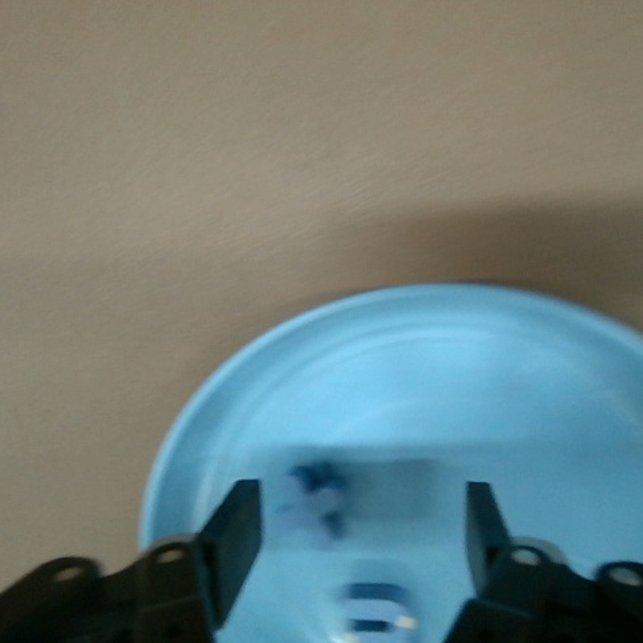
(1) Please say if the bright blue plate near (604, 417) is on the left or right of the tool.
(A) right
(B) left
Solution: A
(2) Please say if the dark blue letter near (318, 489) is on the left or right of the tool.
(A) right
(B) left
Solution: B
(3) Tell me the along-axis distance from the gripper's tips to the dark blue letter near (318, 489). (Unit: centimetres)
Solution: 1.3 cm.
